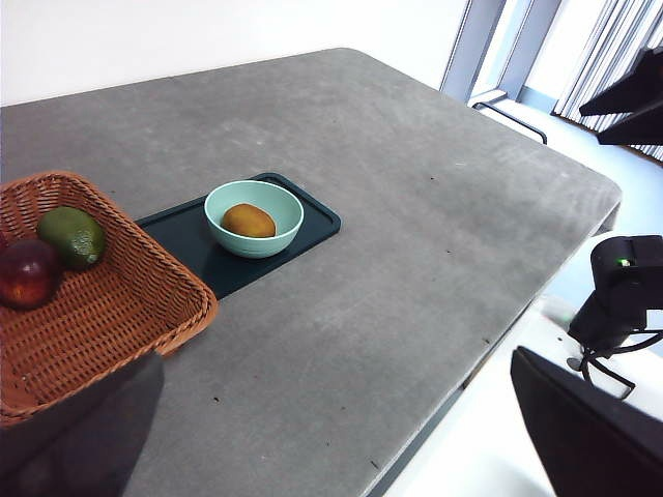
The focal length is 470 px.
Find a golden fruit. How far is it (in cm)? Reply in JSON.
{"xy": [249, 220], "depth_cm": 57.4}
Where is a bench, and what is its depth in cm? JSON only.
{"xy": [394, 186], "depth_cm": 78.8}
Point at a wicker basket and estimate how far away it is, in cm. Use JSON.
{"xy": [93, 299], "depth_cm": 48.9}
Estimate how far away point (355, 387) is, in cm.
48.1
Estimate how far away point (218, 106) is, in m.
0.879
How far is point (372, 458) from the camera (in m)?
0.431
